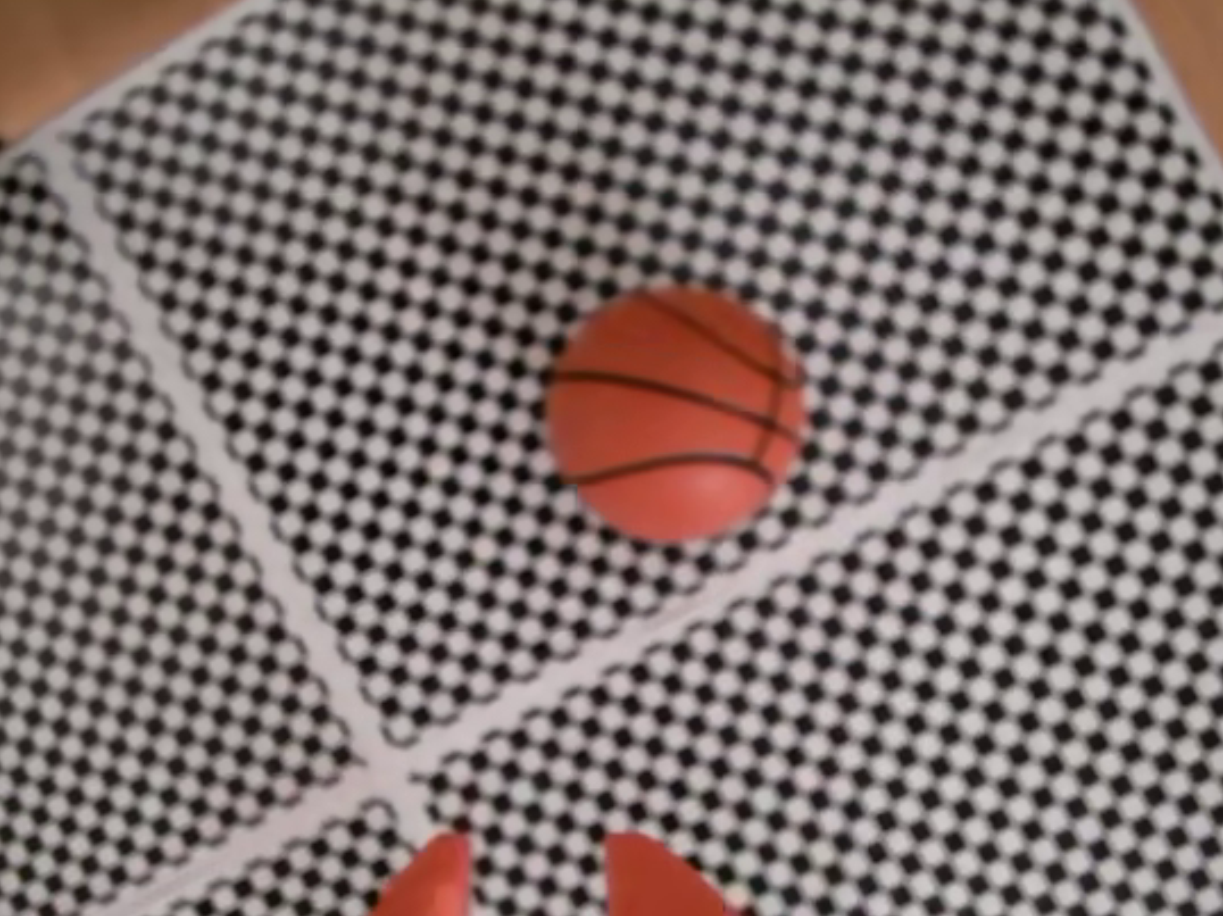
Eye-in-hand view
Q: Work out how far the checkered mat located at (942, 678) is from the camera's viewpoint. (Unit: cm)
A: ~22.9 centimetres
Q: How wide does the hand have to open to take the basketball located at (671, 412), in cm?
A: ~5.8 centimetres
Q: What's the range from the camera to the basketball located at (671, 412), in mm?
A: ~169 millimetres
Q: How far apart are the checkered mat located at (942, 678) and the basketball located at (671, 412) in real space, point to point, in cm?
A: ~12.8 centimetres
